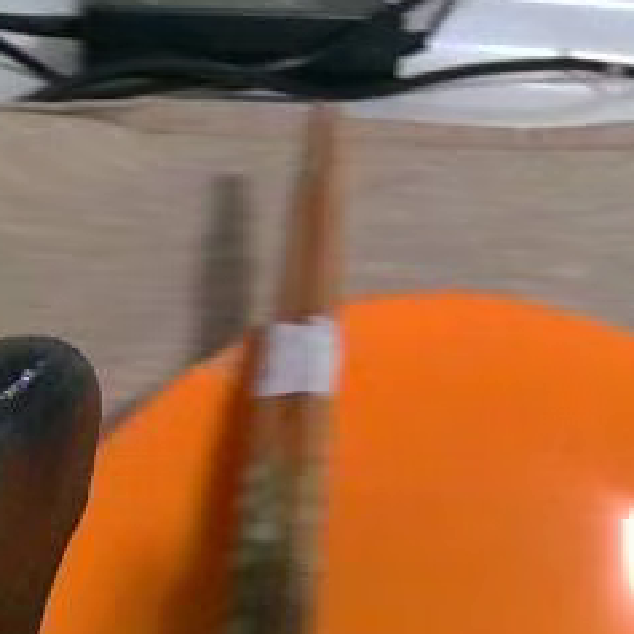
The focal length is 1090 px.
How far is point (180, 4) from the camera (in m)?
0.442
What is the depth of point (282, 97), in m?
0.442
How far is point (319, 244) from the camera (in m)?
0.255
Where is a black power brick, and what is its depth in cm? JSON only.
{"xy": [129, 17], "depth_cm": 43.3}
